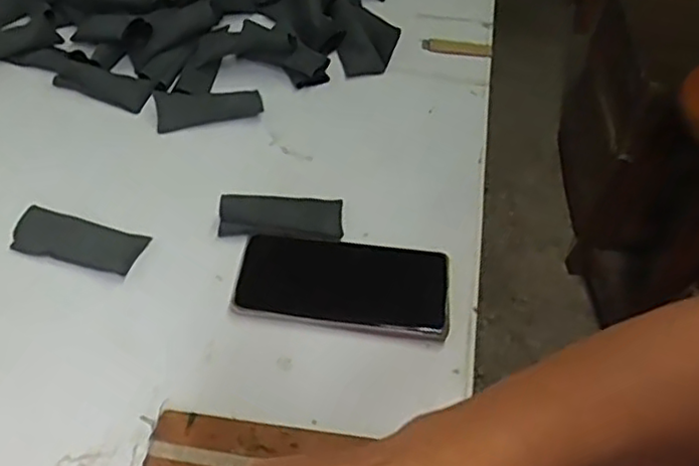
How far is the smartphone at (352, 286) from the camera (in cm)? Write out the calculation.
Opposite edges: (237, 275), (448, 299)
Actual span across the line of sight ≈ 16.2 cm
Span in the image = √((448 − 237)² + (299 − 275)²) = 212 px
Focal length ≈ 670 px
Distance from the camera = focal length × actual span ÷ span in the image = 670 × 16.2 ÷ 212 = 51.2 cm
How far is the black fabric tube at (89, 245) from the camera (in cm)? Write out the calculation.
Opposite edges: (15, 225), (136, 259)
Actual span across the line of sight ≈ 10.1 cm
Span in the image = √((136 − 15)² + (259 − 225)²) = 126 px
Distance from the camera = focal length × actual span ÷ span in the image = 670 × 10.1 ÷ 126 = 53.7 cm
